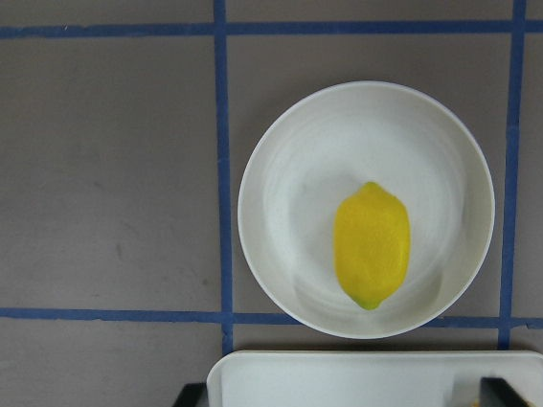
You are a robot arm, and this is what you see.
[request] Can the hand, opened 10 cm, get around the bowl?
[reply] No.
[request] What is the distance between the camera and the bowl in centimeters? Reply in plain English.
[reply] Estimated at 36.1 cm.
